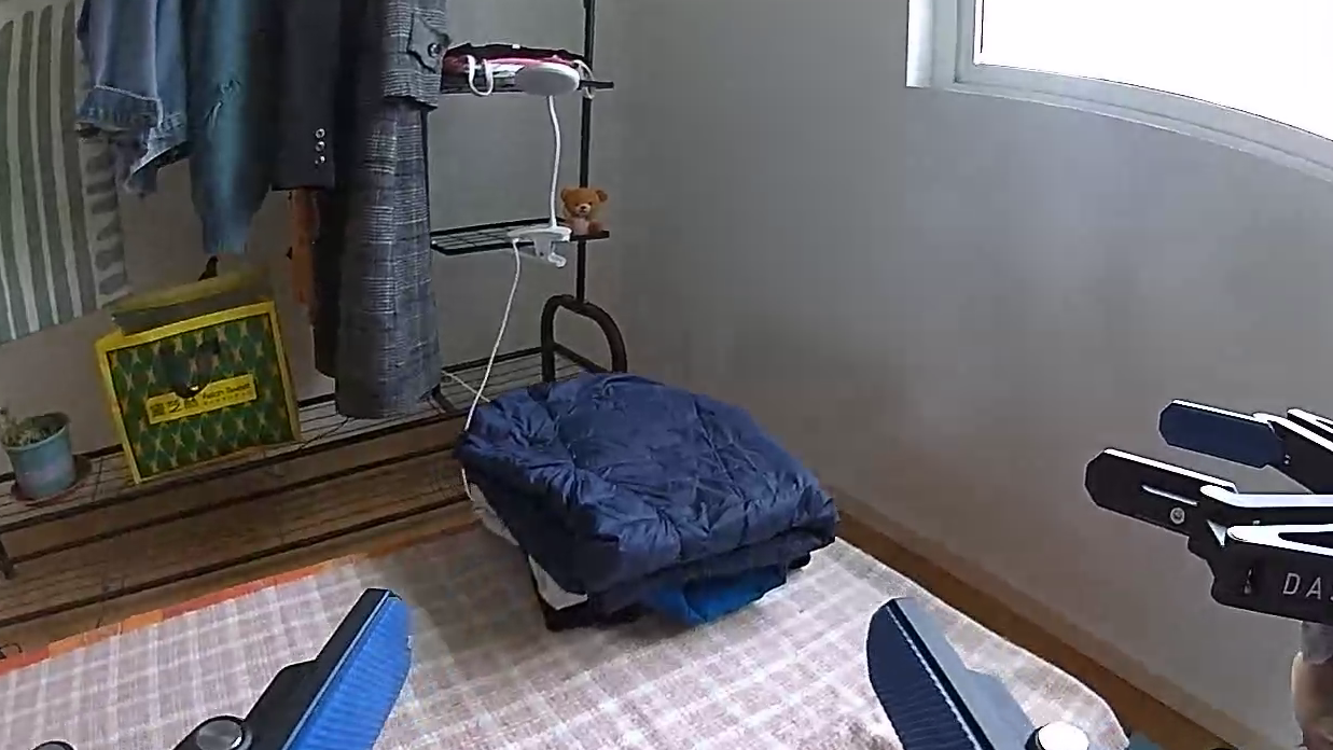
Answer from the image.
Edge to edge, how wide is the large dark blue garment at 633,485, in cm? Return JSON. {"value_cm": 30.6}
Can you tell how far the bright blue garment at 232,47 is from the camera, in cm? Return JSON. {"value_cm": 61.3}
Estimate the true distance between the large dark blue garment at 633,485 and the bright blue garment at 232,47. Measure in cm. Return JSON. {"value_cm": 72.7}
